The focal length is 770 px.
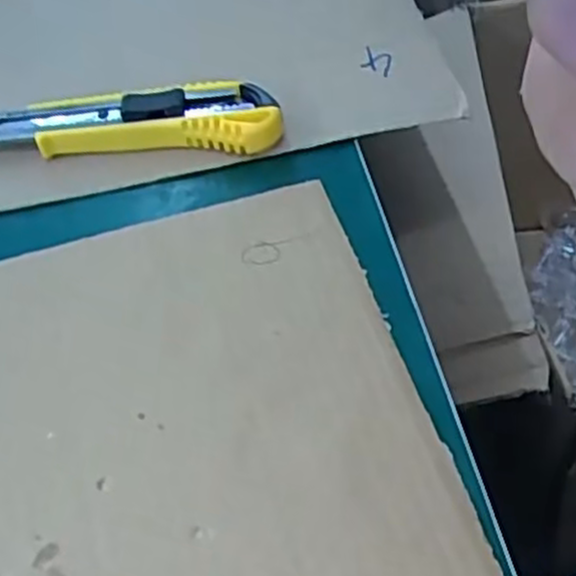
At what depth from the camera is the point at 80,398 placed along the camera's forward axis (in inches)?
11.40

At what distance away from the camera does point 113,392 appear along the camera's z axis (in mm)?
290

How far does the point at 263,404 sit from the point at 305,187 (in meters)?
0.108

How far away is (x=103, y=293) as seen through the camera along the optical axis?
31.6 cm

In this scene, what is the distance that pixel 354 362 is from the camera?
0.967 feet

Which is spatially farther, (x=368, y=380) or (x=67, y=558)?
(x=368, y=380)

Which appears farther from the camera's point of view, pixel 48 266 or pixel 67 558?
pixel 48 266

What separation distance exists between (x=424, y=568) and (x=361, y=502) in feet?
0.096

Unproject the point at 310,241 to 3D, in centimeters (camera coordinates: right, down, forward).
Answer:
(0.9, -2.0, 32.7)

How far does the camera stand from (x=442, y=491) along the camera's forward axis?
262 mm

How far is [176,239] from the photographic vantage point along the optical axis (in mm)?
330

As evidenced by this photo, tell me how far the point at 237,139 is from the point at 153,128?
0.040 metres

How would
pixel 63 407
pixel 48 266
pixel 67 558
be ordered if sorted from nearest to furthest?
pixel 67 558 → pixel 63 407 → pixel 48 266

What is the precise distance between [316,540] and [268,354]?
0.076 m

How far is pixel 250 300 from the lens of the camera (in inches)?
12.29

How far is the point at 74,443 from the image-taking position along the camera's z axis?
28.0 cm

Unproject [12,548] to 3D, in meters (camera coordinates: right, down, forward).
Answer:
(-0.094, 0.089, 0.259)

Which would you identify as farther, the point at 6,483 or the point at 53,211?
the point at 53,211

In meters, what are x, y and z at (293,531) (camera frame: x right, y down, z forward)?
(0.002, 0.081, 0.255)

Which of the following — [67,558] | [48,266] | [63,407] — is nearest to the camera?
[67,558]

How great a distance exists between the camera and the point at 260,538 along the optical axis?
25.4 centimetres

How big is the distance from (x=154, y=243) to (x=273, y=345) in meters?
0.072
